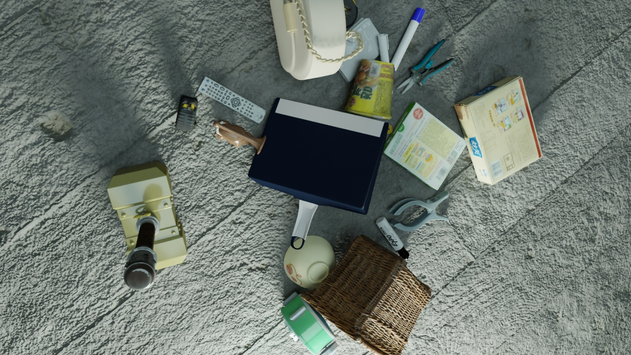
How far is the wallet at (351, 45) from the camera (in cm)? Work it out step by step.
Edge pixels: (364, 18), (349, 82)
True size across the line of sight ≈ 13.4 cm
Size in the image = √((364 - 349)² + (82 - 18)²) = 66 px
Focal length ≈ 450 px
Distance from the camera = focal length · true size / size in the image = 450 · 13.4 / 66 = 91.4 cm
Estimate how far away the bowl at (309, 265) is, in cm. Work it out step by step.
Edge pixels: (309, 235), (309, 289)
True size across the line of sight ≈ 11.6 cm
Size in the image = 289 - 235 = 54 px
Distance from the camera = focal length · true size / size in the image = 450 · 11.6 / 54 = 96.7 cm
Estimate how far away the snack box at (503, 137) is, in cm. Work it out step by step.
Edge pixels: (486, 87), (514, 173)
True size across the line of sight ≈ 21.0 cm
Size in the image = √((514 - 486)² + (173 - 87)²) = 90 px
Distance from the camera = focal length · true size / size in the image = 450 · 21.0 / 90 = 105.0 cm
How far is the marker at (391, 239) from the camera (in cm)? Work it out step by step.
Edge pixels: (378, 217), (407, 258)
True size across the line of sight ≈ 11.7 cm
Size in the image = √((407 - 378)² + (258 - 217)²) = 50 px
Distance from the camera = focal length · true size / size in the image = 450 · 11.7 / 50 = 105.3 cm
